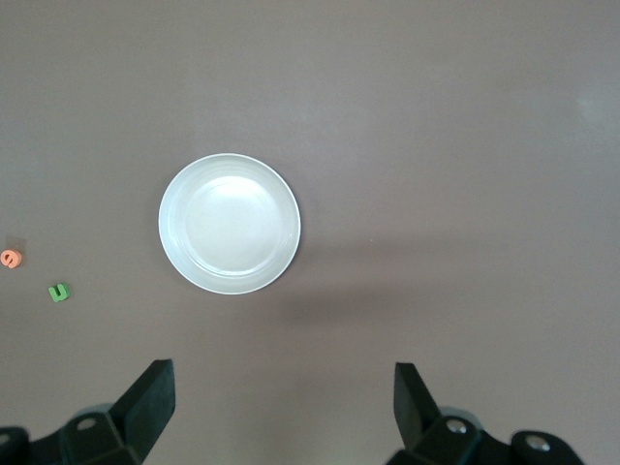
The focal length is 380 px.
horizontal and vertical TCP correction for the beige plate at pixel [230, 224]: 4.1 inches to the left, then 1.2 inches up.
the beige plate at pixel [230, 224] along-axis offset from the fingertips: 15.2 inches.
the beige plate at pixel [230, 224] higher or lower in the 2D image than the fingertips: Higher.
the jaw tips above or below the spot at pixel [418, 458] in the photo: Above.
